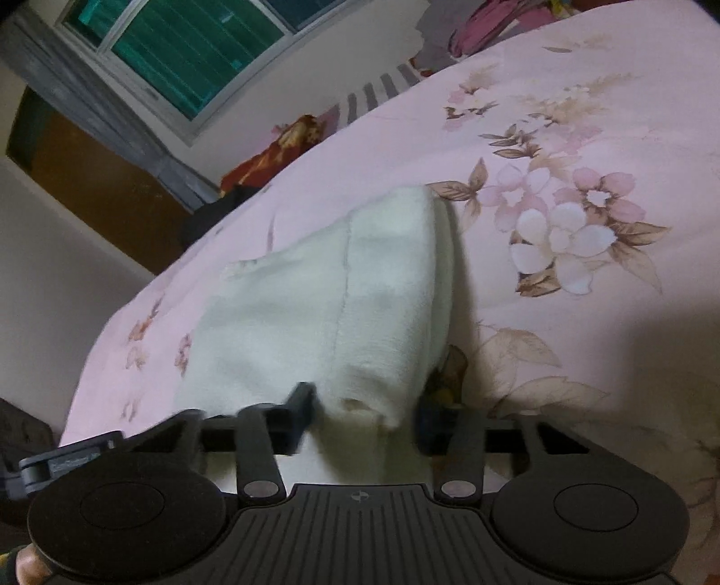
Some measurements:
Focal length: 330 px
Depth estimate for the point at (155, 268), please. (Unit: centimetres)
245.5 centimetres.
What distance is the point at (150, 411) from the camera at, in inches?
13.4 inches.
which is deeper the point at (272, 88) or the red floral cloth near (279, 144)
The point at (272, 88).
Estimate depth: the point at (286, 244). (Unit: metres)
0.319 metres.
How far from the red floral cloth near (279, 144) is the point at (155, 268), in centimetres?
188.6 centimetres.
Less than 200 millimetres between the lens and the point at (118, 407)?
No.
